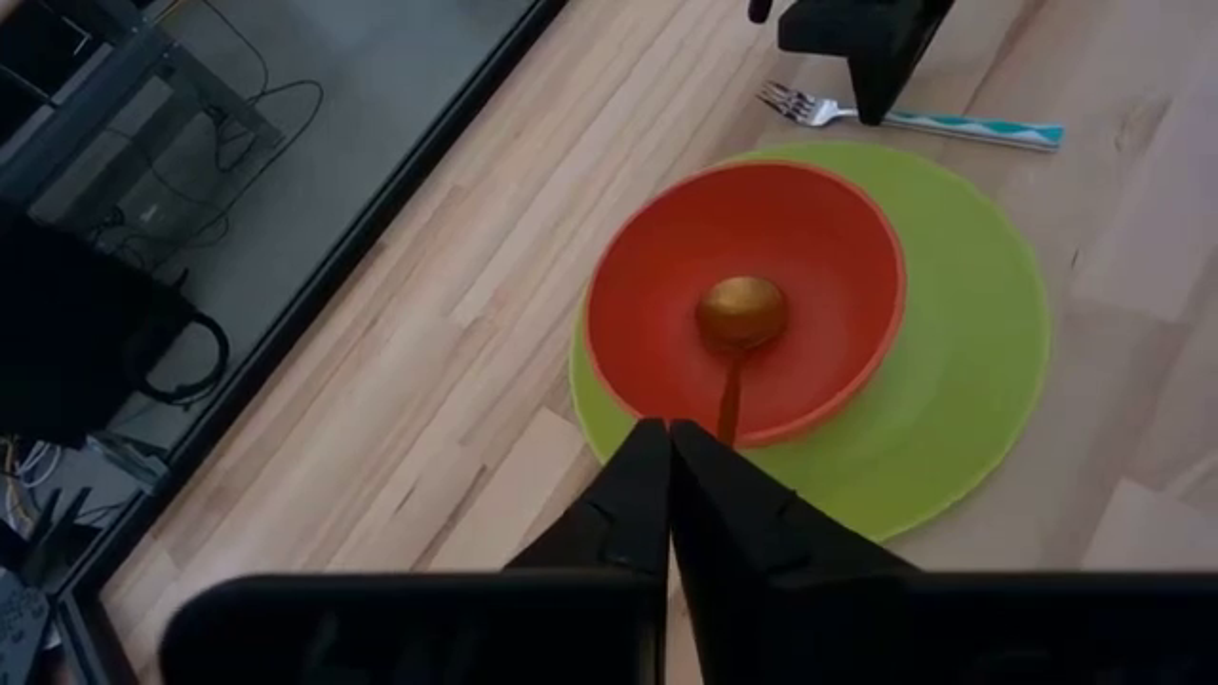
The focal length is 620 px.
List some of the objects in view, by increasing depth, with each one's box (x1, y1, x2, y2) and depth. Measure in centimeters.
- green plate: [569, 143, 1051, 540]; 30.6 cm
- red bowl: [586, 162, 906, 447]; 31.9 cm
- gold spoon: [695, 276, 788, 447]; 33.9 cm
- fork with teal handle: [757, 82, 1064, 152]; 44.0 cm

